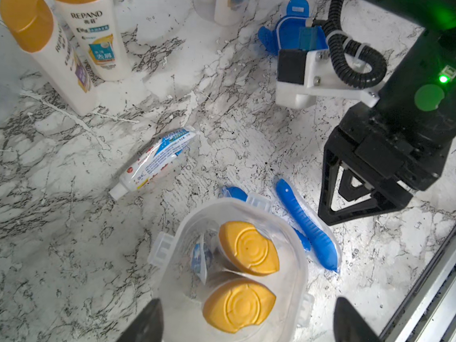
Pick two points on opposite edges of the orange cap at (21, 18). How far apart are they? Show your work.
True size: about 2.8 cm
Opposite edges: (8, 28), (46, 3)
Apparent size = sqrt((46 - 8)^2 + (28 - 3)^2) = 45 px
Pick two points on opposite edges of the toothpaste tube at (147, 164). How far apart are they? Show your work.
True size: about 9.7 cm
Opposite edges: (110, 195), (192, 128)
Apparent size = sqrt((192 - 110)^2 + (195 - 128)^2) = 106 px
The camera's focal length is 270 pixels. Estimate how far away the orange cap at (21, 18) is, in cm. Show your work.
Depth = focal length * true size / apparent size = 270 * 2.8 / 45 = 16.8 cm
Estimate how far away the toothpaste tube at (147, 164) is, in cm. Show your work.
Depth = focal length * true size / apparent size = 270 * 9.7 / 106 = 24.7 cm
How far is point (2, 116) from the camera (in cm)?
25.5
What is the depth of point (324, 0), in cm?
39.3
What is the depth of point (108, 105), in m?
0.280
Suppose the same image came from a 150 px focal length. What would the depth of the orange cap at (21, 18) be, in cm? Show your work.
Depth = focal length * true size / apparent size = 150 * 2.8 / 45 = 9.3 cm
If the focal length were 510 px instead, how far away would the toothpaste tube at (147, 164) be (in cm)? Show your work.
Depth = focal length * true size / apparent size = 510 * 9.7 / 106 = 46.7 cm
